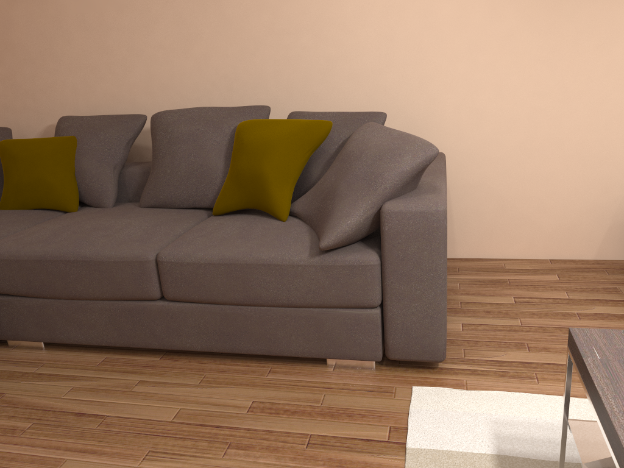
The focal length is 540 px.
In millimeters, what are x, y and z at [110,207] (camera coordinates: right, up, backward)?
(-1243, 164, -3334)

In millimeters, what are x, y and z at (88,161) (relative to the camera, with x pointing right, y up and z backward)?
(-1394, 451, -3374)

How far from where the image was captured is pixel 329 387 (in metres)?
2.29

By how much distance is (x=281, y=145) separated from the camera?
270cm

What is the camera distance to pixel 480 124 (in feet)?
10.9

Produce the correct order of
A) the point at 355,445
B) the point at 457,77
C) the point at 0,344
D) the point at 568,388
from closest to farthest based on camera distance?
the point at 568,388 < the point at 355,445 < the point at 0,344 < the point at 457,77

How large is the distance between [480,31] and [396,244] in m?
1.71

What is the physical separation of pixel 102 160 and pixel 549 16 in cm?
279

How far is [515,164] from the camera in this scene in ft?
11.0

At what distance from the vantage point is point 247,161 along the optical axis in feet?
9.10

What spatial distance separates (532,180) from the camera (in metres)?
3.37

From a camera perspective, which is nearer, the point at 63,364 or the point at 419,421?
the point at 419,421

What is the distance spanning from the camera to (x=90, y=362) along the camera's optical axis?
2646 mm

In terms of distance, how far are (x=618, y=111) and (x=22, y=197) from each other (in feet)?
11.8

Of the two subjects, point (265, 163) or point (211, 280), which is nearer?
point (211, 280)

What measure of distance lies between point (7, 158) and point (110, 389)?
1.84m

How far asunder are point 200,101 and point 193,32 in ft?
1.45

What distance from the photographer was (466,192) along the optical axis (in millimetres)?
3482

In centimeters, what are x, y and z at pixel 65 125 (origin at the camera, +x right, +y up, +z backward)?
(-163, 72, -358)

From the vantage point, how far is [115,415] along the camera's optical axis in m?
2.21

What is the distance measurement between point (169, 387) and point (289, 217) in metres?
0.98

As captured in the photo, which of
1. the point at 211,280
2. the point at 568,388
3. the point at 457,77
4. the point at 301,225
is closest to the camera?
the point at 568,388

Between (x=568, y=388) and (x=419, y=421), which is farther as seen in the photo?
(x=419, y=421)
